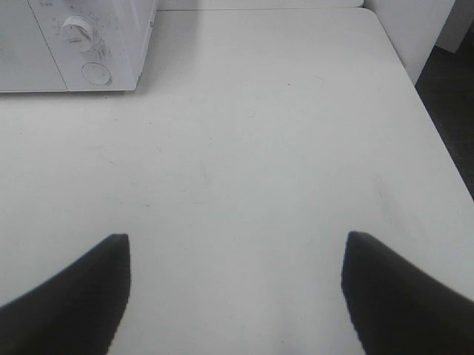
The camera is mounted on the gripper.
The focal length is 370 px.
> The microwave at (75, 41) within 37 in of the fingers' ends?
Yes
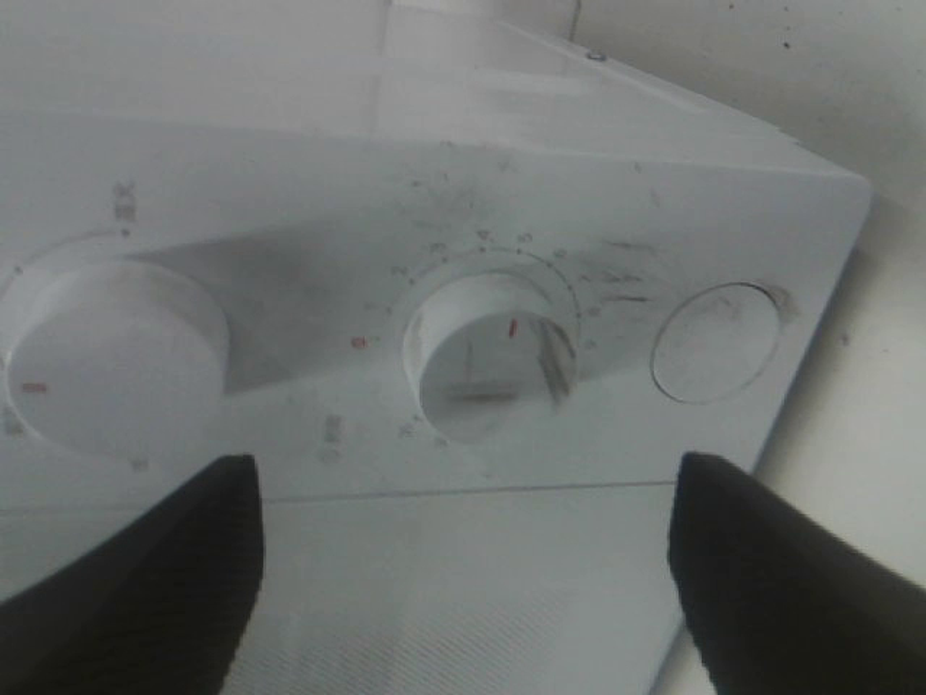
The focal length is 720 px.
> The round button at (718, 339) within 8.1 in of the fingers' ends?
Yes
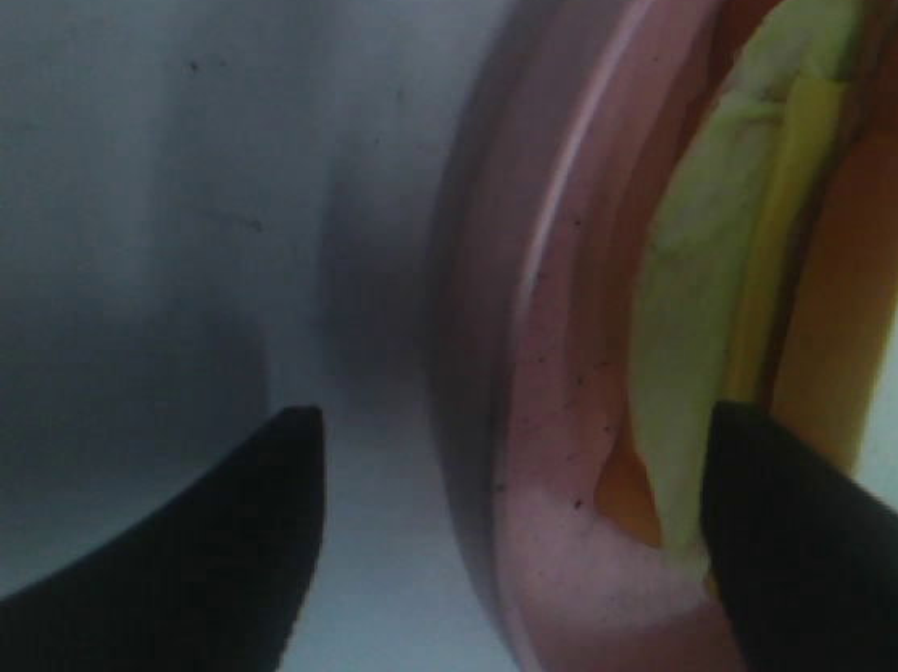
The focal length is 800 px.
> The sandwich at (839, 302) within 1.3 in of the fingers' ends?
No
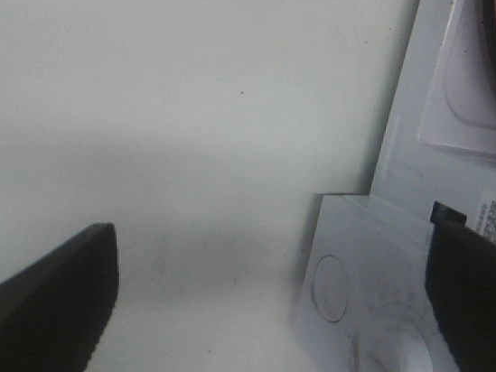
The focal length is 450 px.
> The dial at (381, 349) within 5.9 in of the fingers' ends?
Yes
